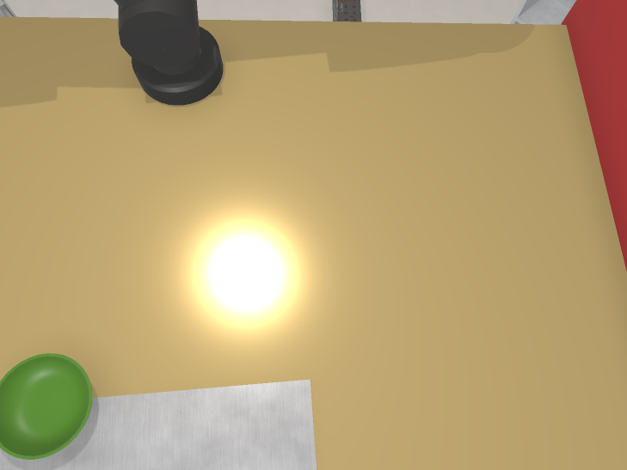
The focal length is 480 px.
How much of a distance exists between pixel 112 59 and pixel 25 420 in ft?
1.495

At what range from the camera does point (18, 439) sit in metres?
0.484

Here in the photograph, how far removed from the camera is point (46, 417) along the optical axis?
499mm

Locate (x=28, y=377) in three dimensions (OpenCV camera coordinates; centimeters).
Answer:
(-29.3, 14.7, 50.7)

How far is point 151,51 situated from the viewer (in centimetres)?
54.9

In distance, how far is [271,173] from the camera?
60.5 centimetres

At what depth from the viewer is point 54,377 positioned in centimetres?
51.2

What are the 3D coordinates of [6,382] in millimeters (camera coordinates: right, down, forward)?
(-308, 148, 494)

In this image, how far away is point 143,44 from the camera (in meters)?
0.538

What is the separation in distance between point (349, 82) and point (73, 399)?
501mm

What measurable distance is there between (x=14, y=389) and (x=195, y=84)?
0.395 meters

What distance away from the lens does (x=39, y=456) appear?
468 millimetres

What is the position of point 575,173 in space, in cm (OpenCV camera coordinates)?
(33.6, -7.8, 61.2)

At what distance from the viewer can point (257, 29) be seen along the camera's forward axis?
2.239 feet

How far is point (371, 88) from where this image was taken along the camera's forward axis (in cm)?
65.1

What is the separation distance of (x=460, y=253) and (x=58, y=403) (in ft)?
1.529

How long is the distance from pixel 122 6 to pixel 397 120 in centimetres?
34.7
